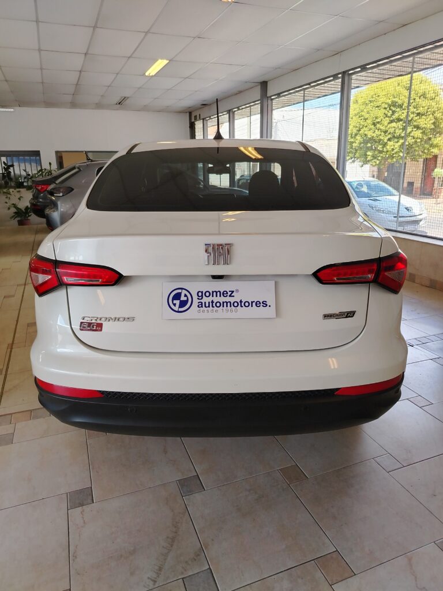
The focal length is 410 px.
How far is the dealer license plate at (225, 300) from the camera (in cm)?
144.7
